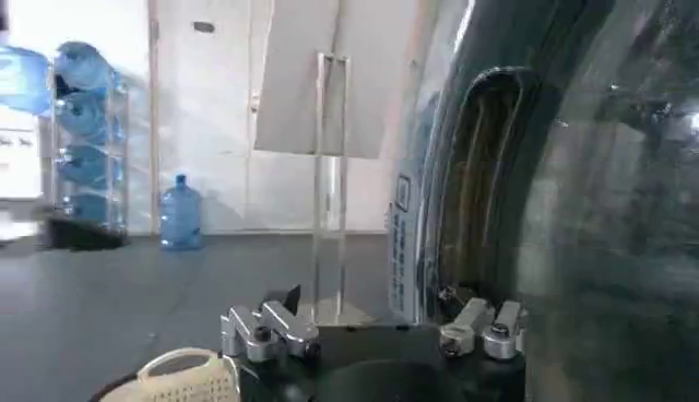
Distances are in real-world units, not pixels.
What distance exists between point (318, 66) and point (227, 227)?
2.082 metres

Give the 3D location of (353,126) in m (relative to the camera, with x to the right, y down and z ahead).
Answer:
(-0.002, -0.340, 1.506)

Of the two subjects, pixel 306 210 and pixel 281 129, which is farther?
pixel 306 210

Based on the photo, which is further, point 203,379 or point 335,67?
point 335,67

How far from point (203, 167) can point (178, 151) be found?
23.2 cm

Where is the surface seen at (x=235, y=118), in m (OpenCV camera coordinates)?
(-1.009, -0.762, 3.073)

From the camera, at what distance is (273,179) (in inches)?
125.25

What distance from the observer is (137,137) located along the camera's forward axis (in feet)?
9.405

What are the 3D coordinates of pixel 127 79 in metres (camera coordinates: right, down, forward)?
(-1.795, -1.020, 2.836)

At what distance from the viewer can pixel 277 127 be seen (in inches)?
53.01

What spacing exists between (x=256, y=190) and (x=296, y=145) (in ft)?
6.068

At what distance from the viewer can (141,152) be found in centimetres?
287.7

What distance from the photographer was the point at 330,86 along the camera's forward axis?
4.617ft

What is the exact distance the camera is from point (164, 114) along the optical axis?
9.573 ft

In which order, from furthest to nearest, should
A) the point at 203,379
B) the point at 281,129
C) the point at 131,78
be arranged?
1. the point at 131,78
2. the point at 281,129
3. the point at 203,379

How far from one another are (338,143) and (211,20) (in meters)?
2.285

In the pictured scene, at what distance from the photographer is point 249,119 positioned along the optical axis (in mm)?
3104

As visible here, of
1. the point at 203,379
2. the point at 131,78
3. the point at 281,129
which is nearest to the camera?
the point at 203,379

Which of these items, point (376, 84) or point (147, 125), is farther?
point (147, 125)

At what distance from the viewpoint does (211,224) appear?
9.990 ft

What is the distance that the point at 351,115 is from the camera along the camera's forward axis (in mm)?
1488

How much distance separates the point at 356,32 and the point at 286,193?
1986 mm

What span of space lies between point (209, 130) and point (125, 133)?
630 mm
